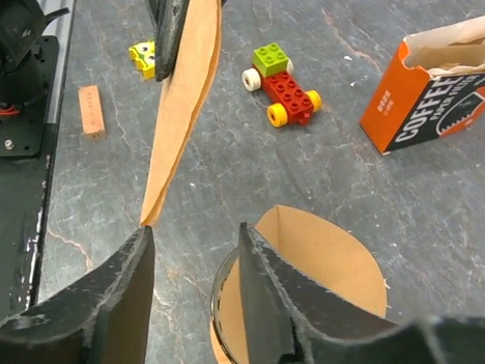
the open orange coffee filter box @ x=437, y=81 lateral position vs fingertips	right: 226 mm
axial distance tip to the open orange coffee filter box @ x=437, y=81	262 mm
